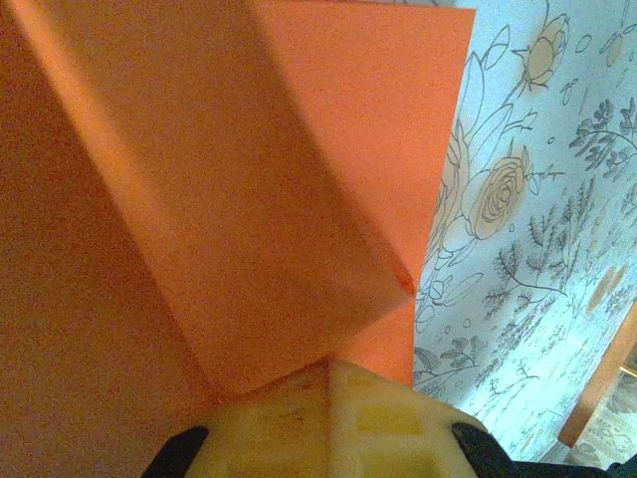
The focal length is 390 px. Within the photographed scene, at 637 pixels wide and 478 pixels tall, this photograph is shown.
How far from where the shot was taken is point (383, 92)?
0.069 metres

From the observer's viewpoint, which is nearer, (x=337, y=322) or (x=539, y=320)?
(x=337, y=322)

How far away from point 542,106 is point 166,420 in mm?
123

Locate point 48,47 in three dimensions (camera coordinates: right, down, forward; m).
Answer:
(-0.029, -0.020, 0.041)

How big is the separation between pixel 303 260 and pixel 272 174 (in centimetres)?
2.0

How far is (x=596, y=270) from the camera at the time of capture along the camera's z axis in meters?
0.241

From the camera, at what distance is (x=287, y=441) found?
60 mm

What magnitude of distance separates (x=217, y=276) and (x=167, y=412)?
0.091ft

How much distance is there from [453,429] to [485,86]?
0.073m

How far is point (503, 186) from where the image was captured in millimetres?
114

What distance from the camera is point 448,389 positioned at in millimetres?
156

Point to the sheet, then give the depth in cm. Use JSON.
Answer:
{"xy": [248, 199], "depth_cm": 6.2}

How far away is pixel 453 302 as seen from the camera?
0.407 feet

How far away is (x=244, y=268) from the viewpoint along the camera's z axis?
2.72 inches

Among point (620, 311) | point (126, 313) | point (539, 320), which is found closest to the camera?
point (126, 313)

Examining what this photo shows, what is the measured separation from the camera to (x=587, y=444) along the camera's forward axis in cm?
62.9

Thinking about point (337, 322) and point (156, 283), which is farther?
point (337, 322)

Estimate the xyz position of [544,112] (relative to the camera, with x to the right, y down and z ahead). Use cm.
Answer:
(6.5, -3.7, 11.2)
